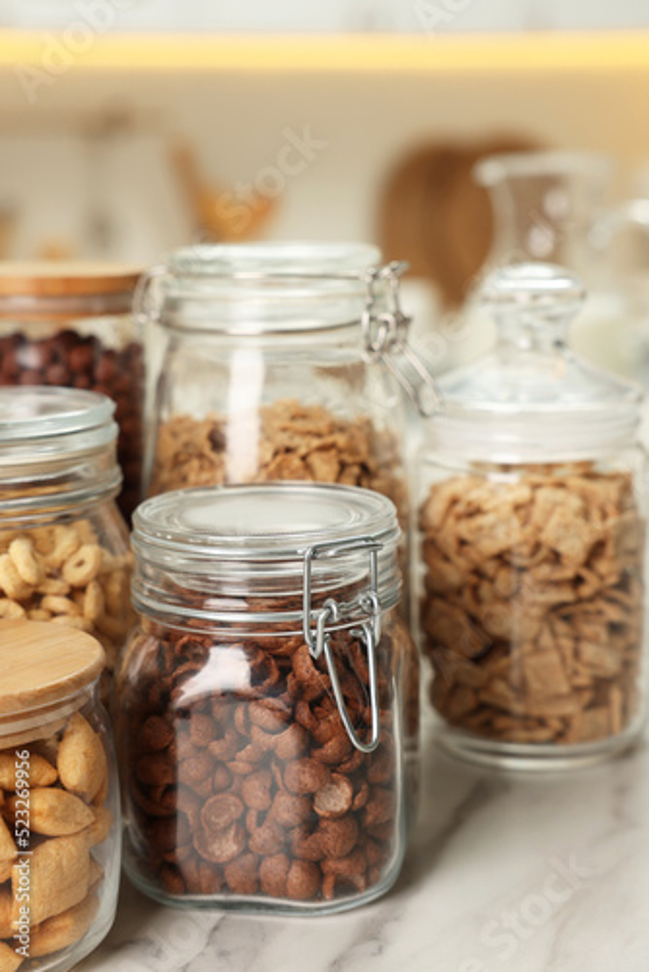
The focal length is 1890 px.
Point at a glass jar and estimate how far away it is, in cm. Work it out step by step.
Pixel: (265, 698)
Opposite edges: (261, 908), (269, 485)
Size in the image = sqrt((269 - 261)**2 + (908 - 485)**2) = 423 px
Real size ~ 14.9 cm
Depth = focal length * real size / size in the image = 1890 * 14.9 / 423 = 66.6 cm
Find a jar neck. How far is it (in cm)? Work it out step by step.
Pixel: (263, 593)
Opposite edges: (133, 595), (399, 591)
Size in the image = sqrt((399 - 133)**2 + (595 - 591)**2) = 266 px
Real size ~ 9.3 cm
Depth = focal length * real size / size in the image = 1890 * 9.3 / 266 = 66.1 cm
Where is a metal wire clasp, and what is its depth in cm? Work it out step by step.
Pixel: (360, 632)
Opposite edges: (337, 541), (360, 751)
Size in the image = sqrt((360 - 337)**2 + (751 - 541)**2) = 211 px
Real size ~ 7.3 cm
Depth = focal length * real size / size in the image = 1890 * 7.3 / 211 = 65.4 cm
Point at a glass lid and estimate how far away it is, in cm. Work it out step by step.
Pixel: (265, 541)
Opposite edges: (133, 545), (399, 535)
Size in the image = sqrt((399 - 133)**2 + (545 - 535)**2) = 266 px
Real size ~ 9.4 cm
Depth = focal length * real size / size in the image = 1890 * 9.4 / 266 = 66.8 cm
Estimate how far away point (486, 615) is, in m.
0.795
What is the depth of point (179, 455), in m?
0.780
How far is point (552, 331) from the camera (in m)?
0.821
